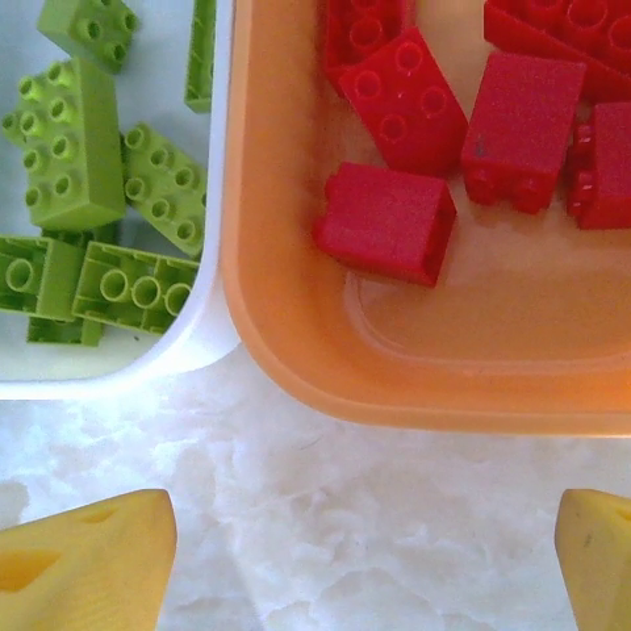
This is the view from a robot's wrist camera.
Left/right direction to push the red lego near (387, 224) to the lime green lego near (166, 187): left.
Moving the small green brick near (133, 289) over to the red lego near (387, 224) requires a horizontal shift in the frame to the right.
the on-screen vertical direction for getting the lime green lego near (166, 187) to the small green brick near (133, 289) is down
